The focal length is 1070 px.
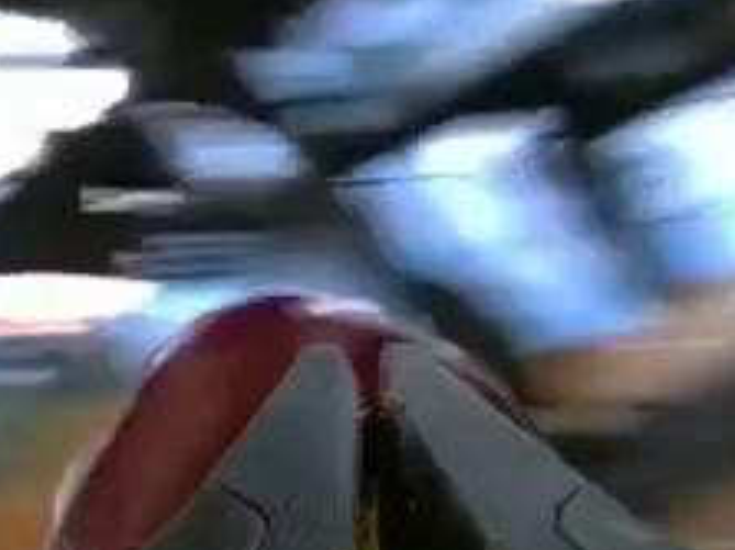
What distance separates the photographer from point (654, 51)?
0.96 m

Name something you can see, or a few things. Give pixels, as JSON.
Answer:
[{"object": "fruit", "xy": [196, 419]}]

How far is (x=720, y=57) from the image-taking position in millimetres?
965

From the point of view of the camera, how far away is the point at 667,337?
0.73 meters

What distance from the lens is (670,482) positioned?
0.64 meters

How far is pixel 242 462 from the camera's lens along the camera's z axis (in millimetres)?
78

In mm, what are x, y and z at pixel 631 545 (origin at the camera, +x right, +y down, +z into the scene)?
(16, 17, 69)

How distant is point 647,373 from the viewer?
2.327 feet

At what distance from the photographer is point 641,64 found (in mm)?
962

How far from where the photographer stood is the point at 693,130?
39.15 inches
